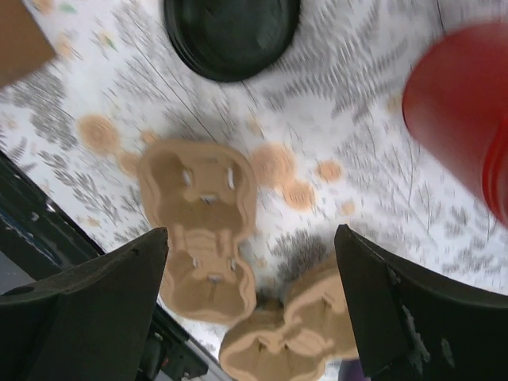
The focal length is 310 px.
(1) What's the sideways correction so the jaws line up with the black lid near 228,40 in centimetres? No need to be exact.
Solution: left 2 cm
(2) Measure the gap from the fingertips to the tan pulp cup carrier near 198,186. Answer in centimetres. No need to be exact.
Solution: 18 cm
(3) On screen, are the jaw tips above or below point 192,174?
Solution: below
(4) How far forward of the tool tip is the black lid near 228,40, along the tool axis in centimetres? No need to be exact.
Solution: 14 cm
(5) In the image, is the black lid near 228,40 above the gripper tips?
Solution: yes
